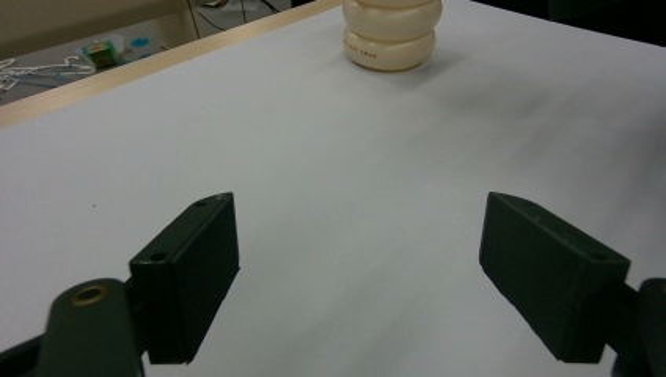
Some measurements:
What's the range from the camera to the holder near (390, 36), in mm?

338 mm

What's the range from the camera to the spot at (647, 212), in mm?

233 mm

What's the range from the camera to the spot at (541, 281), in mm?

78 mm

What's the range from the camera to the spot at (611, 274), in mm?

66 mm

What's the range from the camera to the spot at (380, 325), in mm?

182 mm

What's the range from the camera to the spot at (47, 41), in mm?

1254 mm

Any idea how far the holder near (390, 36) is from the spot at (611, 274), in mm?

319 mm

From where this photo was taken, how far away is the spot at (547, 65), in mm?

380 mm

